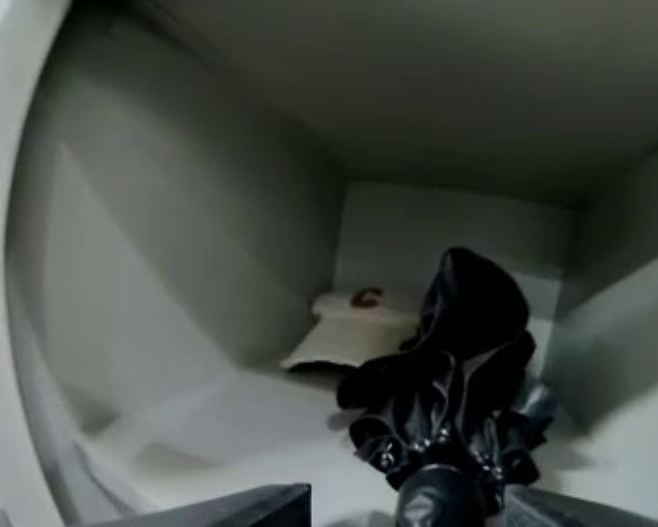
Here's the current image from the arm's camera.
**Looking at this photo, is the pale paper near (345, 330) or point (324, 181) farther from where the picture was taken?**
Point (324, 181).

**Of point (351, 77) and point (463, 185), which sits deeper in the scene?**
Point (463, 185).

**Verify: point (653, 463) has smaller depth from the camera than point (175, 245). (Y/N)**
Y.

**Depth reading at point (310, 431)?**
6.7 in.

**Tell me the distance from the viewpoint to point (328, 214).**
15.9 in.

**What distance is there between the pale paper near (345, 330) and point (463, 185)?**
9.3 in.

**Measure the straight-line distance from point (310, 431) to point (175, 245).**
6.1 in.

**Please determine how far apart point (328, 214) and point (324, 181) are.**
1.7 in.

